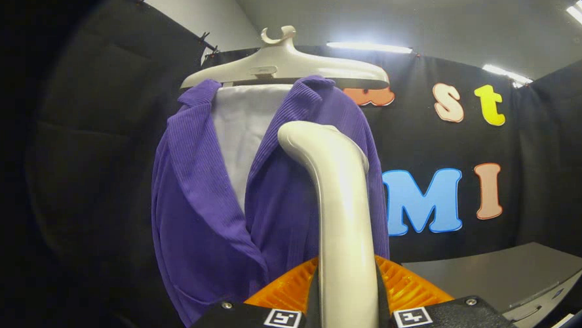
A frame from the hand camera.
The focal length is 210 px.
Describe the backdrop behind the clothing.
The backdrop is black fabric with colourful letters on it.

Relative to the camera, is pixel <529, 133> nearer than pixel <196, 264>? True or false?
false

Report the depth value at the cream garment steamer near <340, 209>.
119 millimeters

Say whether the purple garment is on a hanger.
Yes, the purple garment is on a hanger.

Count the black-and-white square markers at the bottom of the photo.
There are two black-and-white square markers.

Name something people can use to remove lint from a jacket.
A sticky lint roller.

